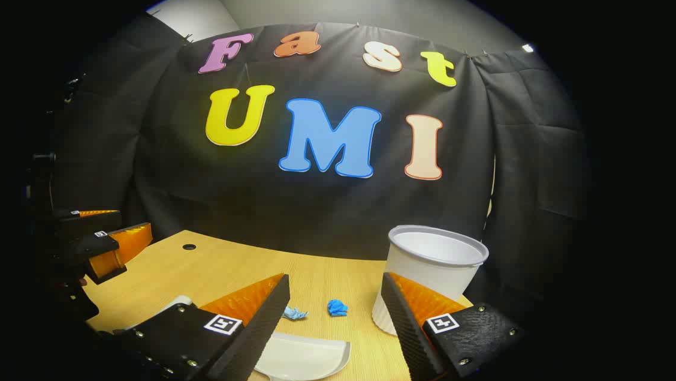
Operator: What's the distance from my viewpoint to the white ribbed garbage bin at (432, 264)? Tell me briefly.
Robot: Somewhere near 24.8 cm.
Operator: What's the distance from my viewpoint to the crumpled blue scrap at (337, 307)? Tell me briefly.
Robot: Somewhere near 37.7 cm.
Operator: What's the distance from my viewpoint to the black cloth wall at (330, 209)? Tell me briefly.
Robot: Somewhere near 68.3 cm.
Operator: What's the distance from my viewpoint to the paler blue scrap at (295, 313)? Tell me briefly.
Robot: Somewhere near 32.7 cm.
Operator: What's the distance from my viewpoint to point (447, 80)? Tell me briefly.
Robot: Somewhere near 65.6 cm.
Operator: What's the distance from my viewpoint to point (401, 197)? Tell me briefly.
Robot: Somewhere near 70.0 cm.
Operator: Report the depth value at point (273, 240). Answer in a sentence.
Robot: Point (273, 240) sits about 67.7 cm away.
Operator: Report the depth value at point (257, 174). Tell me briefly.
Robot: Roughly 64.1 cm from the viewpoint.
